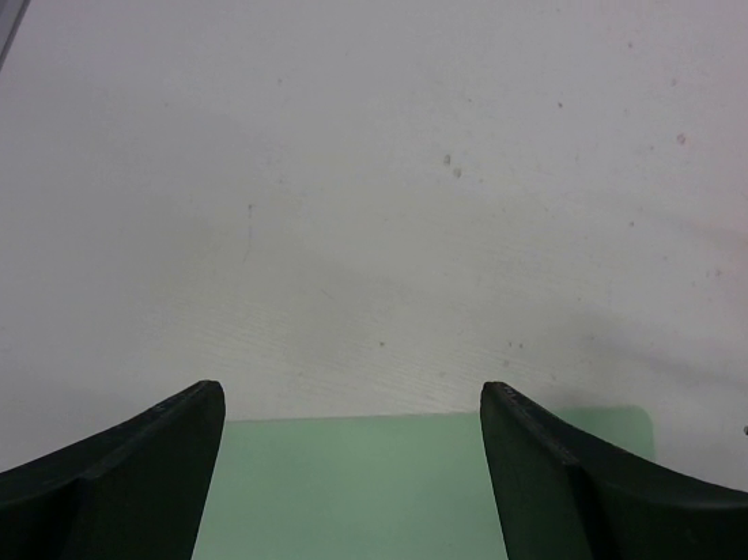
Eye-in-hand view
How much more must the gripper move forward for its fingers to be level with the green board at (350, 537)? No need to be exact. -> 0.03m
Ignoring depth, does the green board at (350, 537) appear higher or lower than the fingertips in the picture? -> lower
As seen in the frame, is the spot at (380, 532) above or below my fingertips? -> below
